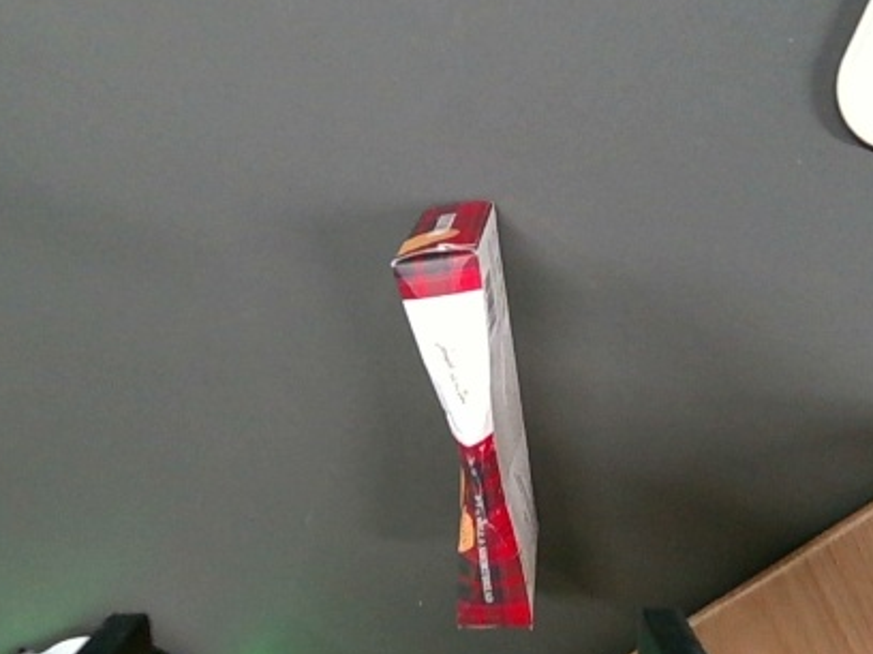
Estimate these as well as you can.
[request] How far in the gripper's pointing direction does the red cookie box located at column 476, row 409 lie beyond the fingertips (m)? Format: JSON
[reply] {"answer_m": 0.228}
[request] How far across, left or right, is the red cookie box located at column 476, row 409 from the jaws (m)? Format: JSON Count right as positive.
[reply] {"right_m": 0.025}
